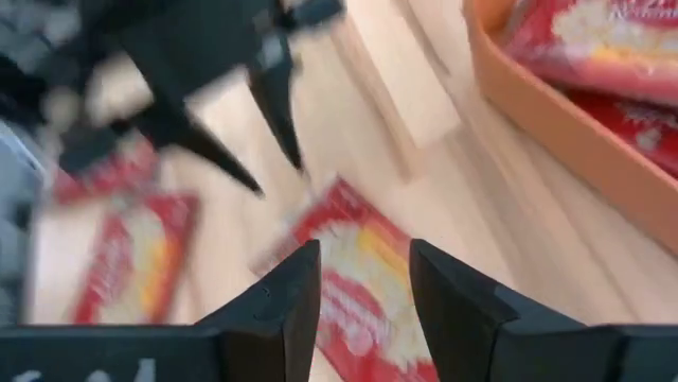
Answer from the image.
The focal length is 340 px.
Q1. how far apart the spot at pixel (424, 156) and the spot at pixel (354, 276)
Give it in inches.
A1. They're about 4.4 inches apart.

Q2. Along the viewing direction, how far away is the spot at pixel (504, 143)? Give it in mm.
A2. Roughly 264 millimeters.

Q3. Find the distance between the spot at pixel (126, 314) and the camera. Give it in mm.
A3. I'd say 303 millimeters.

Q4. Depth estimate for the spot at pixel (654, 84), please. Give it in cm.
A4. The depth is 16.2 centimeters.

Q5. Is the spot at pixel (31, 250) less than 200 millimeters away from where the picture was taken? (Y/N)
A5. N

